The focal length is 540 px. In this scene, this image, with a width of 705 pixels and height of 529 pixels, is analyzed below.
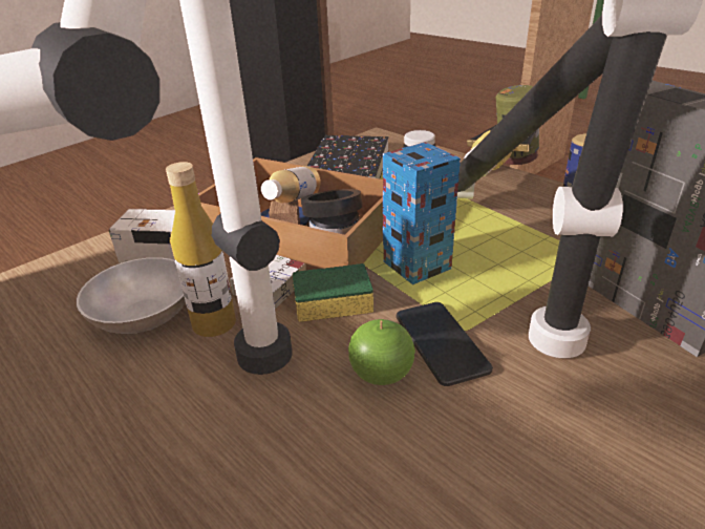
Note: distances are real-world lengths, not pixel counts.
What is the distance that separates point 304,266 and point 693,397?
516mm

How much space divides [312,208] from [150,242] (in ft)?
0.859

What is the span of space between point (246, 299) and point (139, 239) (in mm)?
334

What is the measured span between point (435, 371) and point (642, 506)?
0.787 feet

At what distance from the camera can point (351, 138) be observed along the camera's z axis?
1.233 metres

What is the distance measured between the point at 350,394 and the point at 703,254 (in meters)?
0.429

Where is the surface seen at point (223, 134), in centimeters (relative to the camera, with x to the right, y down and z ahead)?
(-12.1, -12.1, 50.7)

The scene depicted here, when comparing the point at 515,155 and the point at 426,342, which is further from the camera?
the point at 515,155

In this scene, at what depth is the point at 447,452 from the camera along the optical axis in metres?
0.562

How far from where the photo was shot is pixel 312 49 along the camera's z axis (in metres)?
2.047

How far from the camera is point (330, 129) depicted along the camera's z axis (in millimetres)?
2567

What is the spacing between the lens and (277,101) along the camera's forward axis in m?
2.078

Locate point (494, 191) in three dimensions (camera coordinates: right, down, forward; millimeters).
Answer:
(274, -141, 1057)

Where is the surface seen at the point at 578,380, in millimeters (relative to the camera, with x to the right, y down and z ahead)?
(263, 135, 640)

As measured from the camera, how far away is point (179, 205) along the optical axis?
2.079ft

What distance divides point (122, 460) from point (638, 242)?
2.159 ft

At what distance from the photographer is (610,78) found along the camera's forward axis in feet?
1.575

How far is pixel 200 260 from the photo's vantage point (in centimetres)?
66.1

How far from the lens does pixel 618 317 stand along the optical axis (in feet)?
2.402
